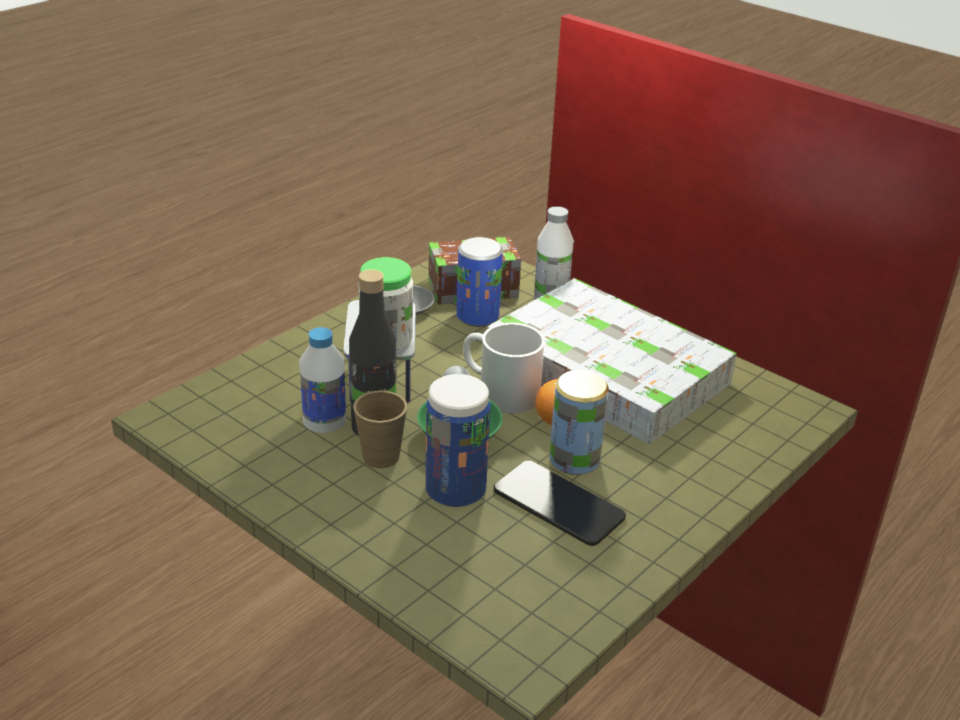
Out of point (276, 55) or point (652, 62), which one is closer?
point (652, 62)

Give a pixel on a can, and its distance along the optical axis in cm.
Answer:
(578,422), 142.5 cm

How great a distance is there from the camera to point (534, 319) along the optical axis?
1.684 metres

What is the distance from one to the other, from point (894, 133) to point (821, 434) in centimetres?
45.3

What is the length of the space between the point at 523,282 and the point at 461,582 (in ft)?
2.255

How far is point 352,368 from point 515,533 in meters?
0.298

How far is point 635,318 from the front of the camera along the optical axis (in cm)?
169.7

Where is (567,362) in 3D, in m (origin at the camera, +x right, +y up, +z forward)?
(0.120, -0.003, 1.594)

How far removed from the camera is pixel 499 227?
3868 millimetres

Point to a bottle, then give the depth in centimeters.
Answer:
(553, 253), 175.0 centimeters

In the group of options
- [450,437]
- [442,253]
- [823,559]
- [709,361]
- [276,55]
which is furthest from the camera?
[276,55]

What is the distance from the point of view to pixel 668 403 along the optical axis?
5.006 feet

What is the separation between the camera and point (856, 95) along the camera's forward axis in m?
5.012

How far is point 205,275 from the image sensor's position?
353.6 cm

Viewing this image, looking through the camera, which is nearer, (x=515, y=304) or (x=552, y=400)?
(x=552, y=400)

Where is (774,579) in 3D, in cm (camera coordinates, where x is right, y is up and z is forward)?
(54.9, -40.9, 216.0)

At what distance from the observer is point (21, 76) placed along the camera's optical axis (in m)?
4.847

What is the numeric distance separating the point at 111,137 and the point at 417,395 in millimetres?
3172

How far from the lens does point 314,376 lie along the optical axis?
1.481 metres
